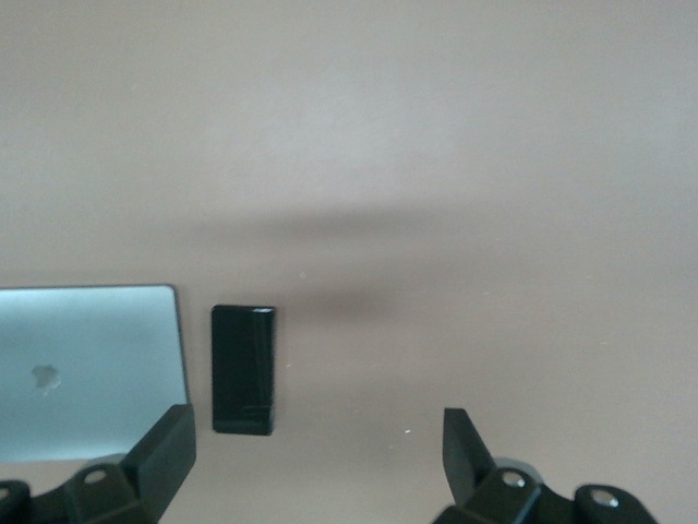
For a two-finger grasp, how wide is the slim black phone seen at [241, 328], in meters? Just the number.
0.072
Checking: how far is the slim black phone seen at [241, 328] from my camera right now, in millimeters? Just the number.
481
